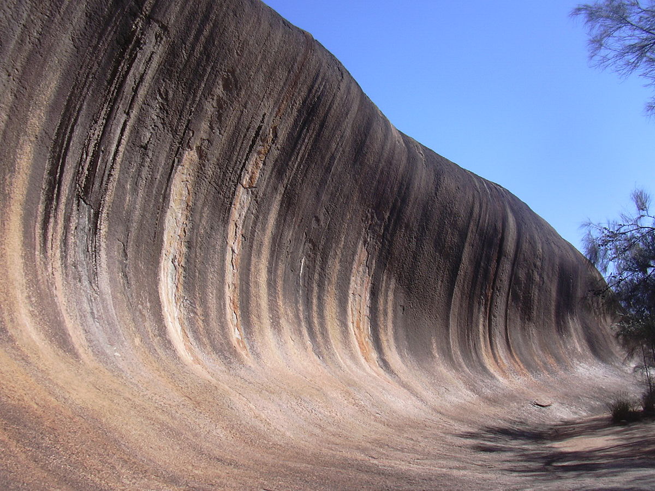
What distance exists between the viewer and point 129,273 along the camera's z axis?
280 inches

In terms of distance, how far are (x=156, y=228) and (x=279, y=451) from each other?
3.24 m

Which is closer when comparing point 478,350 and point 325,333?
point 325,333

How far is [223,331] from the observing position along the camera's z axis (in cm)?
795

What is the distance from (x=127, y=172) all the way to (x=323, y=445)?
3.99 m

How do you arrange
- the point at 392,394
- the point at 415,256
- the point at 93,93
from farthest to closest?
the point at 415,256 > the point at 392,394 > the point at 93,93

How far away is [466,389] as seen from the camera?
1188 cm

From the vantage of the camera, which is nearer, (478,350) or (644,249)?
(644,249)

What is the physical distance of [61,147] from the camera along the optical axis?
666 centimetres

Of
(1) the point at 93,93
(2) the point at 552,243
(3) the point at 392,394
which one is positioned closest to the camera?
(1) the point at 93,93

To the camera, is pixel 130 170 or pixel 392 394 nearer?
pixel 130 170

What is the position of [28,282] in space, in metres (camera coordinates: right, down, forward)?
(-2.92, 0.36, 5.85)

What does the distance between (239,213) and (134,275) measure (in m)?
2.04

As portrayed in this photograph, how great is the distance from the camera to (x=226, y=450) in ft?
18.4

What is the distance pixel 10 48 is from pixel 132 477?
469 centimetres

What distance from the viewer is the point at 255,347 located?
827 cm

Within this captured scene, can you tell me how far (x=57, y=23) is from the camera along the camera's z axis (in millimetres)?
6691

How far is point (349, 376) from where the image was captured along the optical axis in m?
9.30

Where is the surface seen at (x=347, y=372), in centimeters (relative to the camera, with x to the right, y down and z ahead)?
(31, 200, 941)

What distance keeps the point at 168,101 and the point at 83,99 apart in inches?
46.5

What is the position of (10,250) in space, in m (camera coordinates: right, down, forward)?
(-3.11, 0.05, 5.88)

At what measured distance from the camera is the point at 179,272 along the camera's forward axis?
25.6 feet

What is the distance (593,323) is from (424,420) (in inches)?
431
